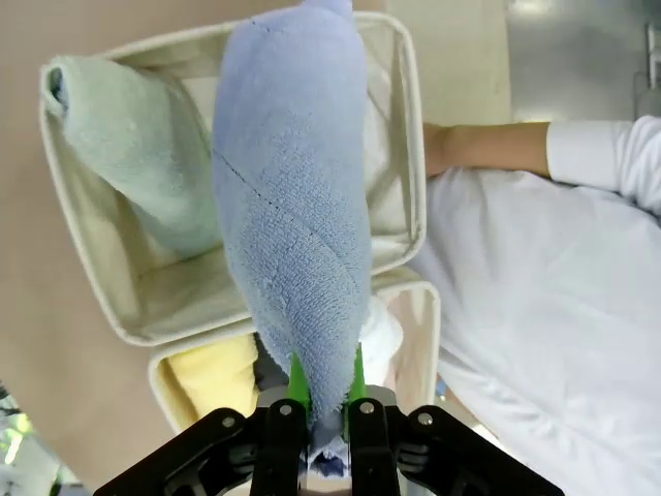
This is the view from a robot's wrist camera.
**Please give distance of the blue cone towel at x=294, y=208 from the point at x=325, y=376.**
Just about 6.6 cm.

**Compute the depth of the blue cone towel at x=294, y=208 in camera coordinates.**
The camera is 14.8 cm from the blue cone towel at x=294, y=208.

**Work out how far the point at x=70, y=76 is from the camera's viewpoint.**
I'd say 12.1 cm.

